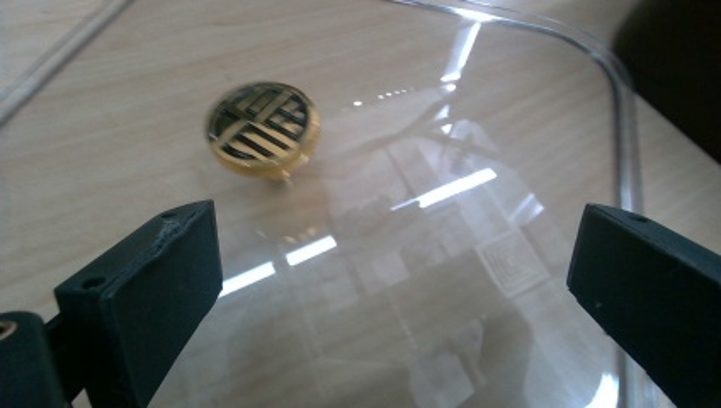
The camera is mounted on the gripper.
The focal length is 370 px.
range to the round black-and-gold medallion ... 10.9 centimetres
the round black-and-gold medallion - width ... 3.2 centimetres
